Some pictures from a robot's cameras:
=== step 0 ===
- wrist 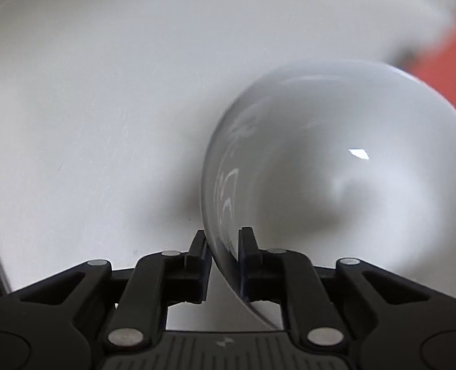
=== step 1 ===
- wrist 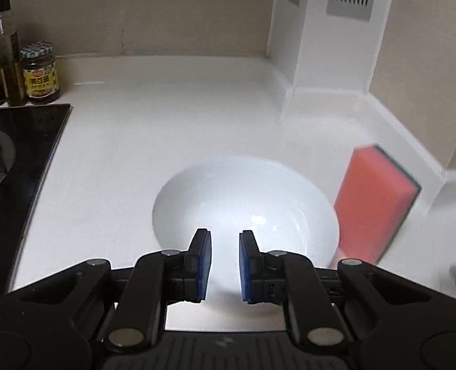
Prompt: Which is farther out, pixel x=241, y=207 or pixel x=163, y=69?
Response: I think pixel x=163, y=69.

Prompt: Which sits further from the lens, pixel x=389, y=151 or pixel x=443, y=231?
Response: That's pixel x=389, y=151.

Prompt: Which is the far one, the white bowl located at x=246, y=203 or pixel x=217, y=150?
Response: That's pixel x=217, y=150.

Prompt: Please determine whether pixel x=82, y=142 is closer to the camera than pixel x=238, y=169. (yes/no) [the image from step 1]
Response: No.

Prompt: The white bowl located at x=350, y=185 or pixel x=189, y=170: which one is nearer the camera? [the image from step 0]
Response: The white bowl located at x=350, y=185 is closer to the camera.

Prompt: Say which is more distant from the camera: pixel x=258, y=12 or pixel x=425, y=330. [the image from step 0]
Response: Pixel x=258, y=12 sits farther back.

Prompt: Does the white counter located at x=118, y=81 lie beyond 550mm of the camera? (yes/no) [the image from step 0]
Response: No.

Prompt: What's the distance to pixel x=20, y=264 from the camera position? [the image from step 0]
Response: The camera is 217mm from pixel x=20, y=264.

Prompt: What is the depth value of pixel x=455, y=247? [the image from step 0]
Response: The depth is 153mm.

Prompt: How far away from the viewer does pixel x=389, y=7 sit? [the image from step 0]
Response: The camera is 306mm from pixel x=389, y=7.

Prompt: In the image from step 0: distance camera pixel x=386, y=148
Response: The depth is 180mm.

